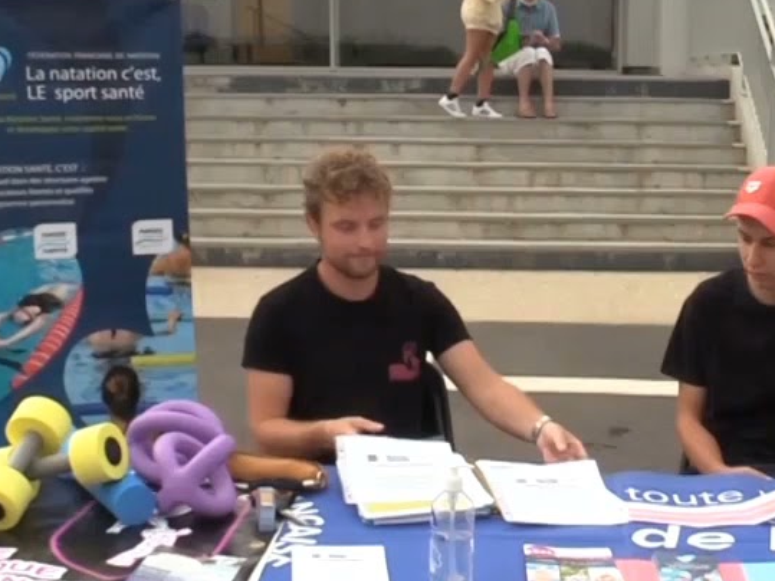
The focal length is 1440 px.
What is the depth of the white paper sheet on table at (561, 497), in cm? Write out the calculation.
Opposite edges: (476, 461), (629, 520)
True size ≈ 35.2 cm
Size in the image = √((629 - 476)² + (520 - 461)²) = 164 px
Depth = focal length · true size / size in the image = 1440 · 35.2 / 164 = 309.1 cm
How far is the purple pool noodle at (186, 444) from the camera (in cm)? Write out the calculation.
Opposite edges: (131, 464), (232, 437)
True size ≈ 21.5 cm
Size in the image = √((232 - 131)² + (464 - 437)²) = 105 px
Depth = focal length · true size / size in the image = 1440 · 21.5 / 105 = 294.9 cm
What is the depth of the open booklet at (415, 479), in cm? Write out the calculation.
Opposite edges: (341, 493), (490, 493)
True size ≈ 31.9 cm
Size in the image = 490 - 341 = 149 px
Depth = focal length · true size / size in the image = 1440 · 31.9 / 149 = 308.3 cm
